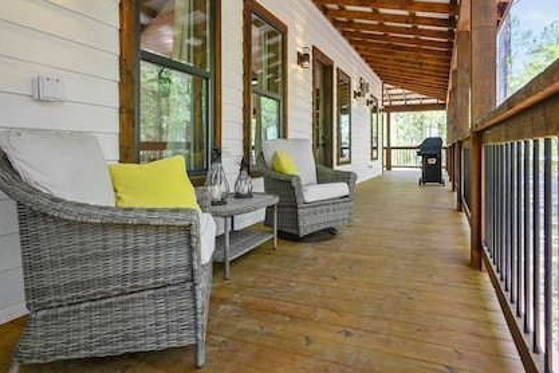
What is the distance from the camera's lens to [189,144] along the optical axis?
3.06m

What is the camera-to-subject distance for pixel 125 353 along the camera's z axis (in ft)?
5.16

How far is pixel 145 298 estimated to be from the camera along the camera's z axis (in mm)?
1452

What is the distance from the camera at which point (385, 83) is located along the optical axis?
12.0m

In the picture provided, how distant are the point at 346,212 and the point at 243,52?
194 centimetres

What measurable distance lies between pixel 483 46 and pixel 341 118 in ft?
15.6

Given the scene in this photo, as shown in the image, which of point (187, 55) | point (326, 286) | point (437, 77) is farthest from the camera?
point (437, 77)

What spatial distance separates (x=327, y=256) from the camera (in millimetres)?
2776

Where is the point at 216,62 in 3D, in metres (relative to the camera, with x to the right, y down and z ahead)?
(-0.57, -1.15, 3.18)

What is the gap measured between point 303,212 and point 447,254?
120 cm

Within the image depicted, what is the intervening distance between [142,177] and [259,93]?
2542 mm

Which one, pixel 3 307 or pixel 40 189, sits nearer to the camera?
pixel 40 189

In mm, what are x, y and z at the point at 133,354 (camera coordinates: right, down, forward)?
(-609, 697, 1593)

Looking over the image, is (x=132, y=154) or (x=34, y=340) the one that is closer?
(x=34, y=340)

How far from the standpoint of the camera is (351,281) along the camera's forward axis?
2286mm

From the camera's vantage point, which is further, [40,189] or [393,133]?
[393,133]

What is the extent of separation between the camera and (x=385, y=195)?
20.2ft

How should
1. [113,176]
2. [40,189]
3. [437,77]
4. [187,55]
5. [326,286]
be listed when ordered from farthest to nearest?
[437,77] > [187,55] > [326,286] > [113,176] > [40,189]

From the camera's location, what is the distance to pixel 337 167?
268 inches

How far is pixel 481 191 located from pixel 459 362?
1.47 meters

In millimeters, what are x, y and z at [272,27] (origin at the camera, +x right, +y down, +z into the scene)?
(-77, -2015, 4293)

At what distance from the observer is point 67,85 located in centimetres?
203

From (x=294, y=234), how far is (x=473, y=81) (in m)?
1.90
